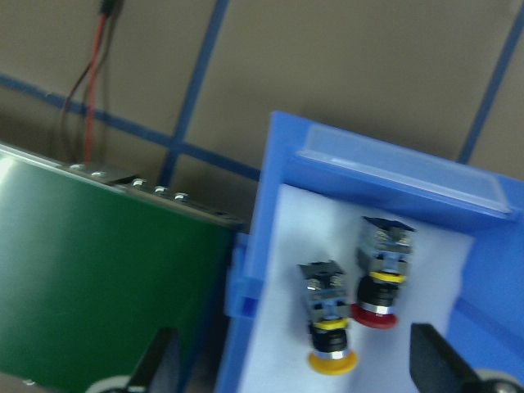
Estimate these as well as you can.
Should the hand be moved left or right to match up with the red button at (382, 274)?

right

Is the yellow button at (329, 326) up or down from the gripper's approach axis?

down

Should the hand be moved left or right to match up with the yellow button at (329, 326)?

right

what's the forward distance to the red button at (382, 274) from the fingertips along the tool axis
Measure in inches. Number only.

4.8

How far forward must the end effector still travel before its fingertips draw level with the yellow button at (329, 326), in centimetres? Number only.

10.7

